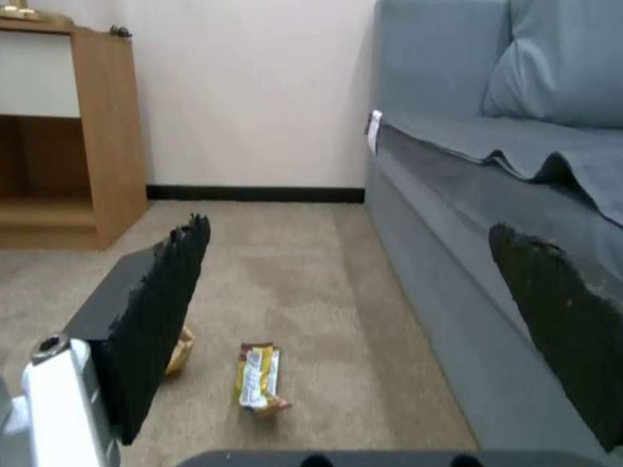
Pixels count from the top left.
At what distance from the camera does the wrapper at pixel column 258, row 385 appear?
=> 56.7 cm
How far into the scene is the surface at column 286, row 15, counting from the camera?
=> 121.7 cm
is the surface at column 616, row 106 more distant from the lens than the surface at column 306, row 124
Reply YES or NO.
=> NO
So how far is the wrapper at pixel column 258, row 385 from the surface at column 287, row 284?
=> 31.7 cm
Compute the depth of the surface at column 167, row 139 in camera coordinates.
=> 129.4 cm
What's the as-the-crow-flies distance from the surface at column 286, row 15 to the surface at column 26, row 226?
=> 94.3 cm
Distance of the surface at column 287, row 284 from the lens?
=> 86.9 cm
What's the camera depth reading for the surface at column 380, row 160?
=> 95.2 cm
